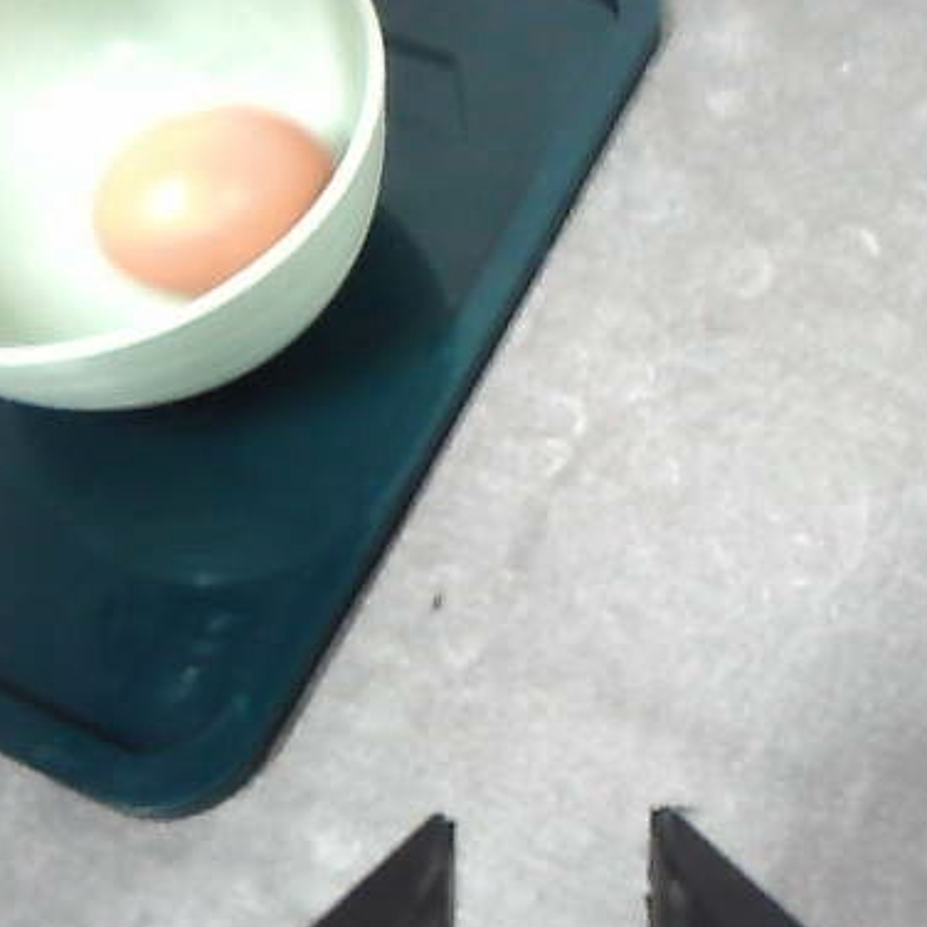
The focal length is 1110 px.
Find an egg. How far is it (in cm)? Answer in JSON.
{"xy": [208, 188], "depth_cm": 25.7}
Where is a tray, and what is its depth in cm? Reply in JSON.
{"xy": [109, 595], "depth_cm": 26.1}
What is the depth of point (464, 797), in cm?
24.2
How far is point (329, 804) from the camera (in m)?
0.243
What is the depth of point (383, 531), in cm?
26.3
